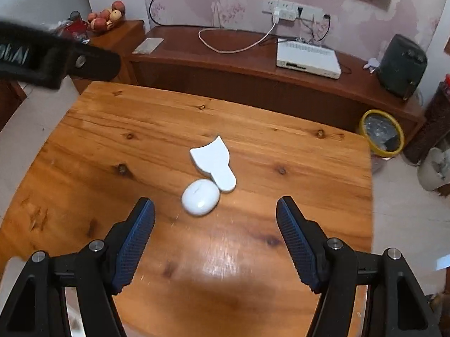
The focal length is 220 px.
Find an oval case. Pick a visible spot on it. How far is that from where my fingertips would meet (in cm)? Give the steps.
Where the fingertips would meet: pixel (218, 203), depth ≈ 12.9 cm
Oval case: pixel (200, 197), depth ≈ 28.9 cm
Ahead = object depth − fingertip depth = 28.9 − 12.9 = 16.0 cm
Right of the fingertips ≈ -2.3 cm
Down from the fingertips ≈ 3.6 cm
Distance = √(ahead² + right² + down²) = √(16.0² + (-2.3)² + 3.6²) = 16.6 cm
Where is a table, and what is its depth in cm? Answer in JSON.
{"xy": [106, 148], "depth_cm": 36.3}
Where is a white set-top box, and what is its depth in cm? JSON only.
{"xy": [308, 58], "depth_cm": 94.4}
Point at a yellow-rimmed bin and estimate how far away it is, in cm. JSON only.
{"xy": [382, 132], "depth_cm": 84.2}
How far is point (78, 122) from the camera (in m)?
0.405
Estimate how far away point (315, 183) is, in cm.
31.6
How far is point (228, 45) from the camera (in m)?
1.093
